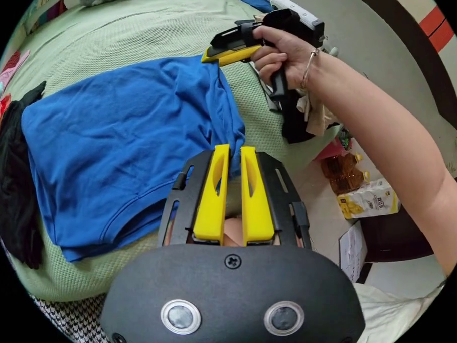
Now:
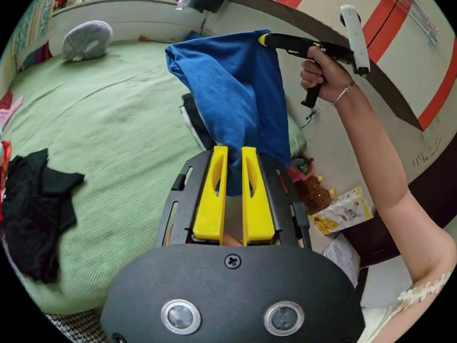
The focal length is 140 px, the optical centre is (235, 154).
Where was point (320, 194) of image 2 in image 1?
[353, 174]
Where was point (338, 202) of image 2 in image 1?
[369, 187]
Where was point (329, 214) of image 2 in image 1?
[357, 198]
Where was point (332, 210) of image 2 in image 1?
[361, 194]
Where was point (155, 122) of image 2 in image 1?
[196, 46]
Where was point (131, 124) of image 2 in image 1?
[162, 45]
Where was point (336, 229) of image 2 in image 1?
[359, 215]
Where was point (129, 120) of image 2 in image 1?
[160, 42]
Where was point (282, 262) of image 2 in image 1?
on the gripper
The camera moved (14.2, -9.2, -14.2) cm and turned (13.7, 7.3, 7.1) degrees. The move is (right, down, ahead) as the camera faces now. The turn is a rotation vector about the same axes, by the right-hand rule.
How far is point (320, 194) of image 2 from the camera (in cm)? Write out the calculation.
Same point in image 1: (353, 174)
Lens distortion: too large to triangulate
Depth ≈ 130.0 cm
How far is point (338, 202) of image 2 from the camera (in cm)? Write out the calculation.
Same point in image 1: (369, 187)
Lens distortion: too large to triangulate
Depth ≈ 117.7 cm
